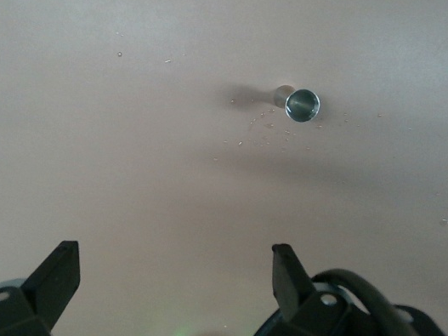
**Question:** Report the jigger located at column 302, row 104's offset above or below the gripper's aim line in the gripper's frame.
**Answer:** 8 centimeters up

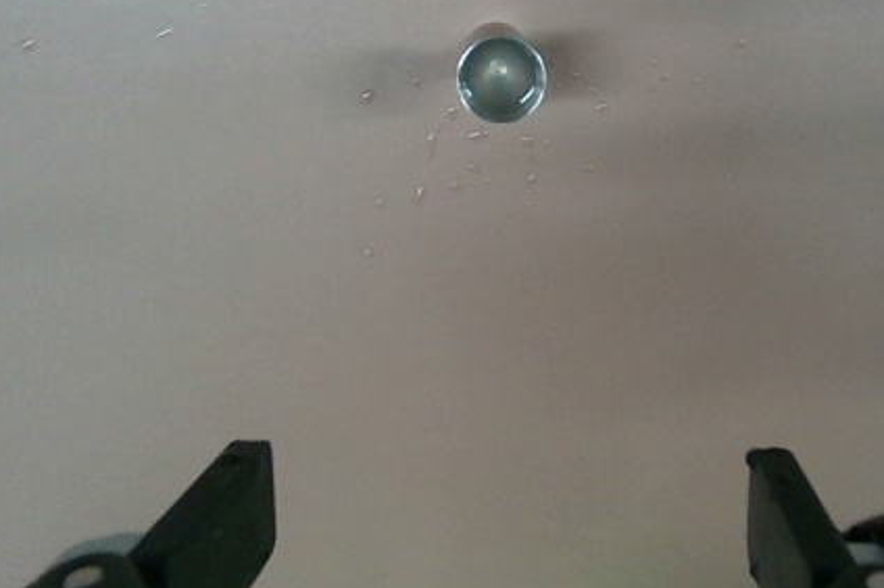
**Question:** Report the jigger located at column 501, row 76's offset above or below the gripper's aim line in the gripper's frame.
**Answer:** 10 centimeters up

